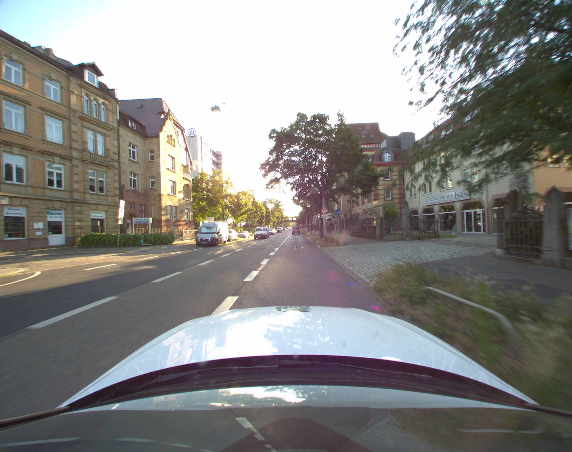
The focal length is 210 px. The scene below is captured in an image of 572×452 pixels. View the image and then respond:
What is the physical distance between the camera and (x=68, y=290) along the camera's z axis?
582cm

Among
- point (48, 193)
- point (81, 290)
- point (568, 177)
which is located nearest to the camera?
point (81, 290)

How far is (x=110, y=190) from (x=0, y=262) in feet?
39.9

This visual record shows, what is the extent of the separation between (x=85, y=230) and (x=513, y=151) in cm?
2945

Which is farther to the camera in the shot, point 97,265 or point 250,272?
point 97,265

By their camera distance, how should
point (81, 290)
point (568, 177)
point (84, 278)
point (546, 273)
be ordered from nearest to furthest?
1. point (546, 273)
2. point (81, 290)
3. point (84, 278)
4. point (568, 177)

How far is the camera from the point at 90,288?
5893mm

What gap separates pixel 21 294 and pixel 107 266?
5.01 m

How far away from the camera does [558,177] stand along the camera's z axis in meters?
15.6

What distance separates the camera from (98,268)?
962 centimetres

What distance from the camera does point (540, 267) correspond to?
5.58 meters

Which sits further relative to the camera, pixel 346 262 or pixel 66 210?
pixel 66 210

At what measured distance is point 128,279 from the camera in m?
6.86

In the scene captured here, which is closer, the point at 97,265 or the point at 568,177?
the point at 97,265

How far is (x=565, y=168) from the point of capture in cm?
1557

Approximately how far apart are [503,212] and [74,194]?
30015 mm

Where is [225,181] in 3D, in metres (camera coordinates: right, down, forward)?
(-14.03, -9.11, 46.26)

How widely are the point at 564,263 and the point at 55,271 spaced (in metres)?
17.4

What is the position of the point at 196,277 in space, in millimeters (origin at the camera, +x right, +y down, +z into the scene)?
(-2895, 1625, 6657)

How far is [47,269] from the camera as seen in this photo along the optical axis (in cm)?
985

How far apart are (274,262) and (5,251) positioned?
2073 centimetres

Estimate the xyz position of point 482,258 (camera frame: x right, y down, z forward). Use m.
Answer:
(6.41, 1.12, 7.14)

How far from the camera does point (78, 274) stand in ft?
27.6
